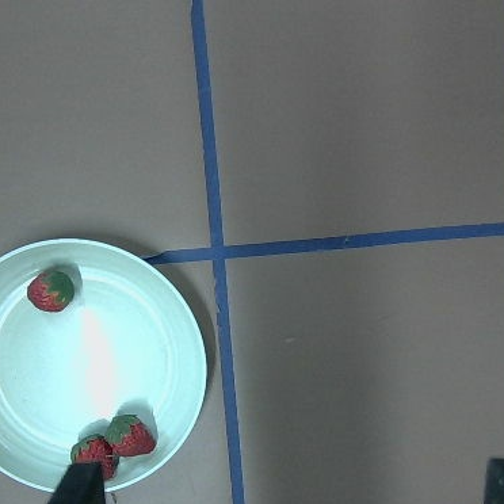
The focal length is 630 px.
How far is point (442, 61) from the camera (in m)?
0.467
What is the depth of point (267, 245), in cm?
48.8
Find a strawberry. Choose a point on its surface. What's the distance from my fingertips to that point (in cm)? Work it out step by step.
Where the fingertips would meet: at (293, 476), depth ≈ 15.9 cm
Strawberry: at (126, 434), depth ≈ 47.8 cm
Ahead = object depth - fingertip depth = 47.8 - 15.9 = 31.9 cm
Right of the fingertips ≈ -10.3 cm
Down from the fingertips ≈ 4.5 cm
Straight-line distance = sqrt(ahead^2 + right^2 + down^2) = sqrt(31.9^2 + (-10.3)^2 + 4.5^2) = 33.8 cm
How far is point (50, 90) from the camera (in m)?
0.464
